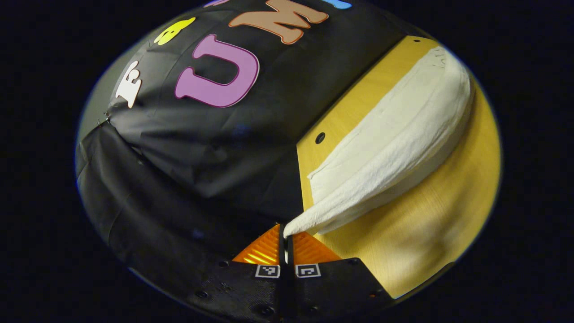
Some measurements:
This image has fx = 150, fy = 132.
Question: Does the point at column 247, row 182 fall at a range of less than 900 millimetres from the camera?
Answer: Yes

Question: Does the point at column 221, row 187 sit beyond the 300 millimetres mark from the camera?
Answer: Yes

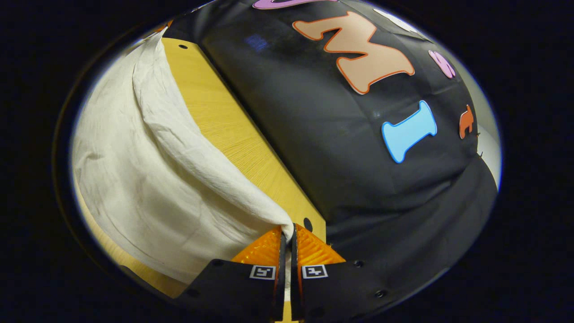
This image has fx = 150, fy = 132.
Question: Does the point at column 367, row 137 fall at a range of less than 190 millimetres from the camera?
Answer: No

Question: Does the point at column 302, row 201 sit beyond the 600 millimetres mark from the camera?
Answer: No

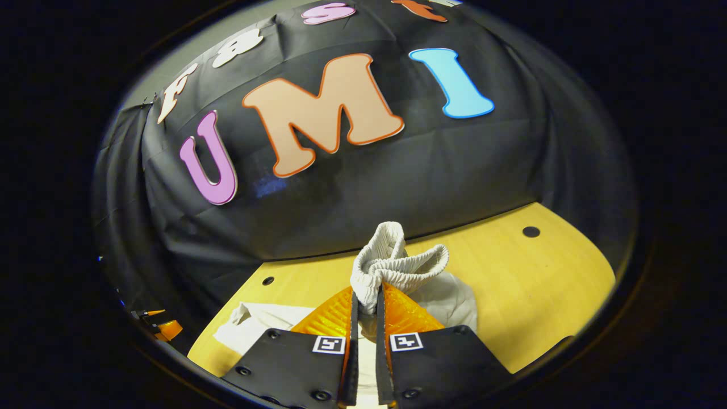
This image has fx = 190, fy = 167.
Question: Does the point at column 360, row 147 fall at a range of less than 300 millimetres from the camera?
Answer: No

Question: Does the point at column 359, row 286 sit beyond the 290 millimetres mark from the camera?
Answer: No

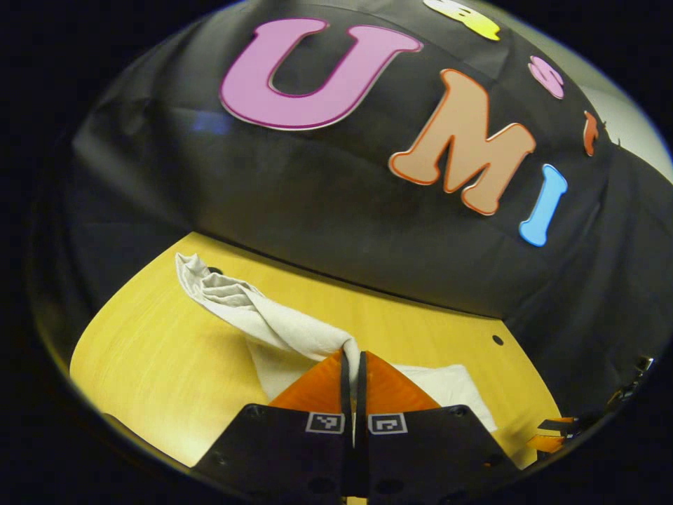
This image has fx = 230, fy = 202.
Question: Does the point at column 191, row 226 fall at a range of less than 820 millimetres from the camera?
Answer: Yes

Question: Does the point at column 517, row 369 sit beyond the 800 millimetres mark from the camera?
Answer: No

